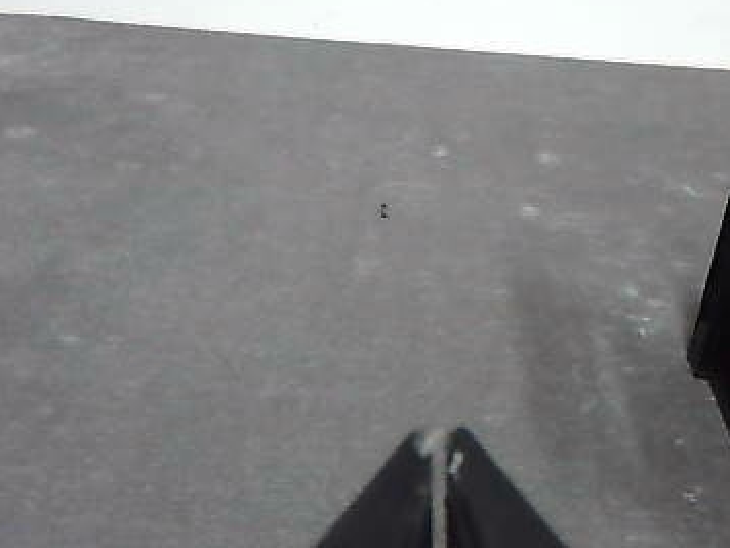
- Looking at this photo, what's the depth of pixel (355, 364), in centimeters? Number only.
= 36.7
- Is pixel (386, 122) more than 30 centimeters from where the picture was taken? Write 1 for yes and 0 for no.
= 1
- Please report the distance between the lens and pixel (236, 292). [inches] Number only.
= 16.1
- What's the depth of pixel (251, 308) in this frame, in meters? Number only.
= 0.397
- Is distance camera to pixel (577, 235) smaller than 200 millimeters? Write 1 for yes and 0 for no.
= 0
